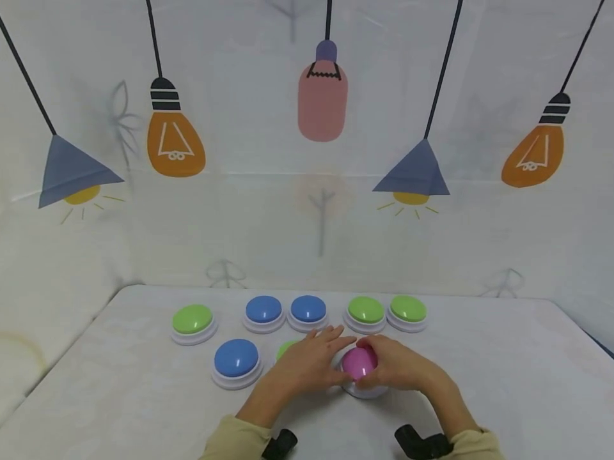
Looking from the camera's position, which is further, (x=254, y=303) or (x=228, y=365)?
(x=254, y=303)

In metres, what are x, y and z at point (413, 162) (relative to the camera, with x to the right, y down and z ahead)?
(0.184, -0.131, 0.510)

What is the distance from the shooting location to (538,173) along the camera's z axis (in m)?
0.528

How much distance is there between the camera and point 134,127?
1.619 ft

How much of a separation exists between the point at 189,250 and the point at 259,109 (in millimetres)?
354

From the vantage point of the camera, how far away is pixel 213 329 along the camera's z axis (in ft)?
1.857

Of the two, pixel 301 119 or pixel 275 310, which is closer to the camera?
pixel 301 119

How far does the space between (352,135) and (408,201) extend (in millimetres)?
175

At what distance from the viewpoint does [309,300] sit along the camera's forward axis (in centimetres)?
62.0

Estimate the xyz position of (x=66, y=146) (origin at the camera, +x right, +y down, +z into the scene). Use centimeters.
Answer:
(-40.2, -15.5, 48.9)

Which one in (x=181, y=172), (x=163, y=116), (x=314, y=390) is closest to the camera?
(x=314, y=390)

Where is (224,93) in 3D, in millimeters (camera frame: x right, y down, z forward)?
(-128, -235, 454)

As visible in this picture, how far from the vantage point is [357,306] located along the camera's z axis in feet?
2.037

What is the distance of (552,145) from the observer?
0.503 metres

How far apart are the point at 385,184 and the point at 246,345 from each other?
1.311ft

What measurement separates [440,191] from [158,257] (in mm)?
597

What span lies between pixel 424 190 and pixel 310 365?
1.255ft

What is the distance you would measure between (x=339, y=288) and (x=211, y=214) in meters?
0.327

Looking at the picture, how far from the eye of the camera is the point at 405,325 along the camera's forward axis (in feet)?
1.933

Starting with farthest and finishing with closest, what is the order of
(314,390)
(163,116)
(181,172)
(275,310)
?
(275,310) > (181,172) > (163,116) > (314,390)

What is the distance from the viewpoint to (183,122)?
476mm

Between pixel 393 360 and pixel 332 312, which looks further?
pixel 332 312

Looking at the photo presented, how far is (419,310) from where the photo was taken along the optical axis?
0.605 meters
